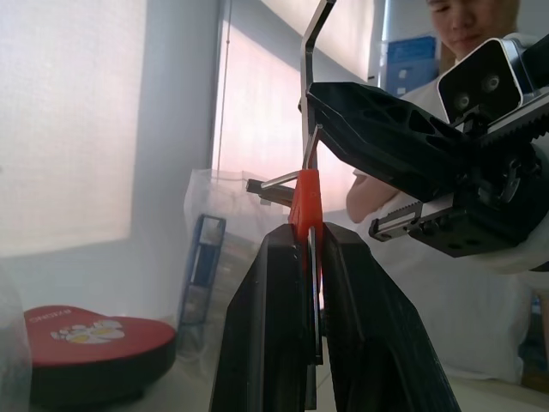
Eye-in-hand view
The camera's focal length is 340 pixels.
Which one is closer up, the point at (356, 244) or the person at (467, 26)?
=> point at (356, 244)
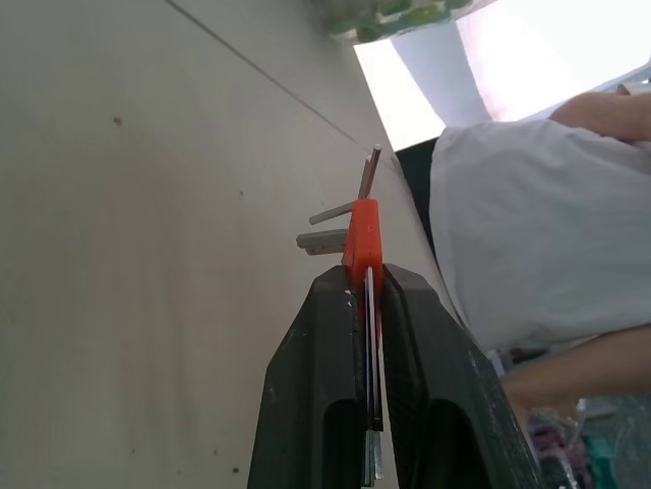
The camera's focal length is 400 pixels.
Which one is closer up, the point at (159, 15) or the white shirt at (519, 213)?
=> point at (159, 15)
